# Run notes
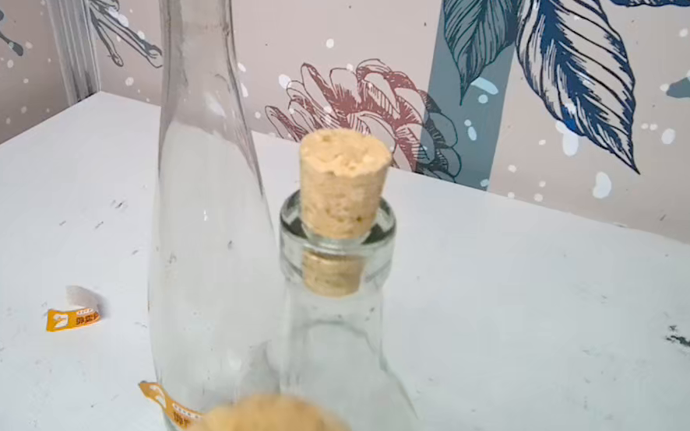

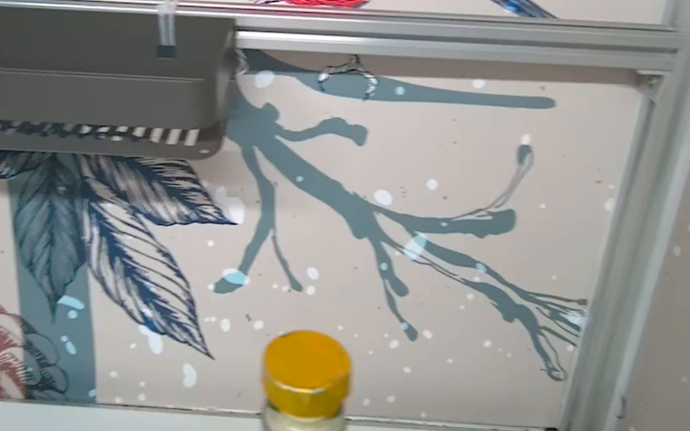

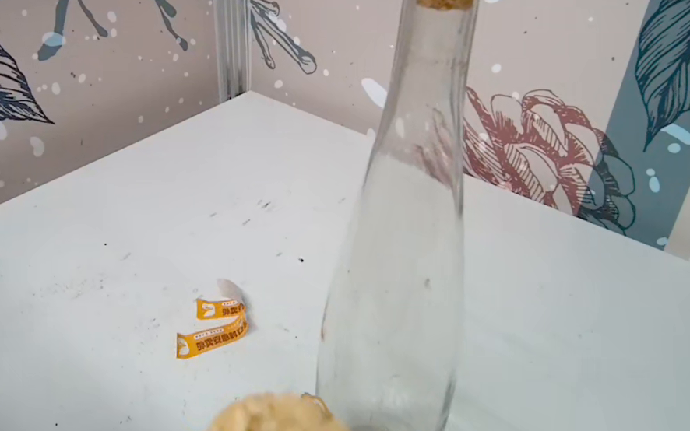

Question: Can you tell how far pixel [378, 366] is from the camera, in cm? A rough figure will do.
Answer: 26

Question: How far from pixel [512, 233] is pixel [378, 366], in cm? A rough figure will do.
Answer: 37

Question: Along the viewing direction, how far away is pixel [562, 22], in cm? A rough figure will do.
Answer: 59

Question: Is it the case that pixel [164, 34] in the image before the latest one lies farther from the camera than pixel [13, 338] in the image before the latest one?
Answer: no

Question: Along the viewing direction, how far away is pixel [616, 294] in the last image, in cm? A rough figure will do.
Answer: 54

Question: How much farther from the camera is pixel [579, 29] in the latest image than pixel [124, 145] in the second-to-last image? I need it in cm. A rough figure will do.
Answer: 21

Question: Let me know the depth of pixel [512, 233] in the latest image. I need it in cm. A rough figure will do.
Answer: 60

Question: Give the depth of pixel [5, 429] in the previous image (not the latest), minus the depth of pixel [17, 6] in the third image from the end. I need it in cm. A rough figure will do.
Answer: -13

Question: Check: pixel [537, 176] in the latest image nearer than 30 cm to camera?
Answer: no

